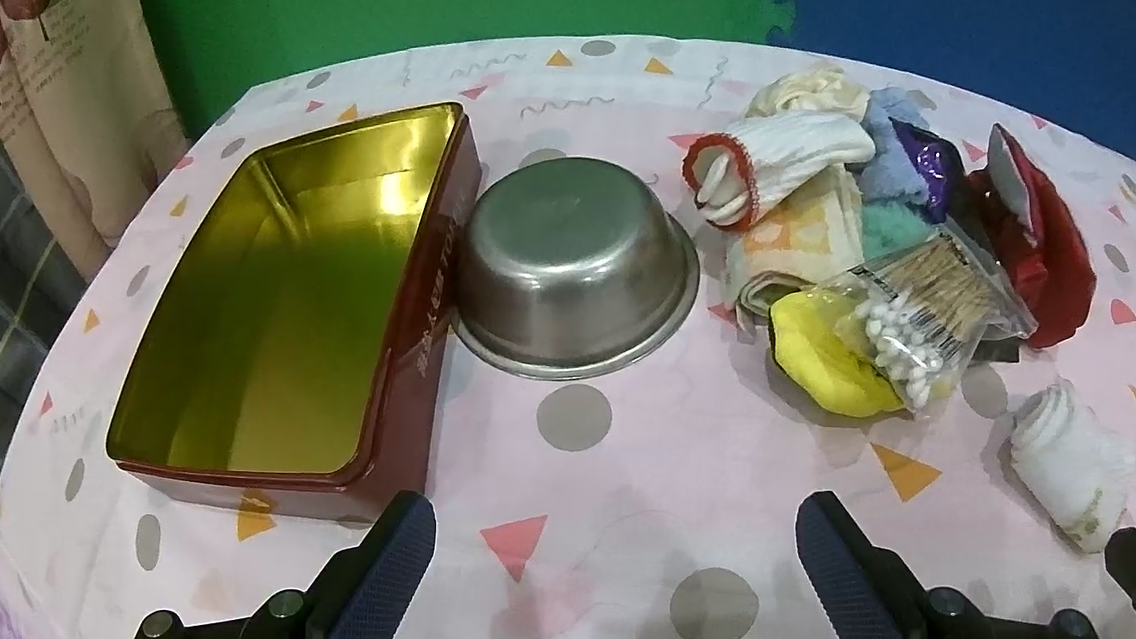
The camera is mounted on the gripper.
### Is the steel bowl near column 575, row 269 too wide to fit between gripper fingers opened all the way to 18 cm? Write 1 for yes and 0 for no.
0

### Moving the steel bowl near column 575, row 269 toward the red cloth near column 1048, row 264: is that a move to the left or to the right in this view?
Right

